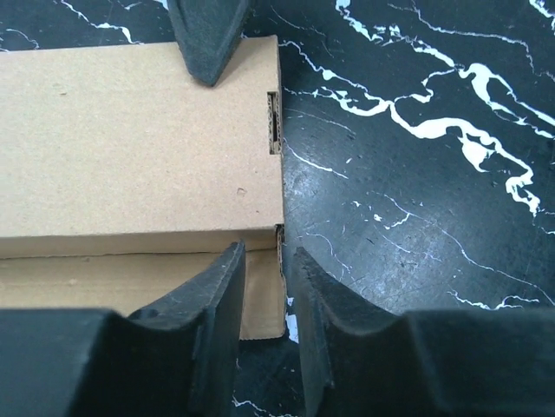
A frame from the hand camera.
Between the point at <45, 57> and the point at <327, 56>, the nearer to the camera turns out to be the point at <45, 57>.
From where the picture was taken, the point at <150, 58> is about 15.7 cm away.
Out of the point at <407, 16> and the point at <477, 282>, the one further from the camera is the point at <407, 16>.
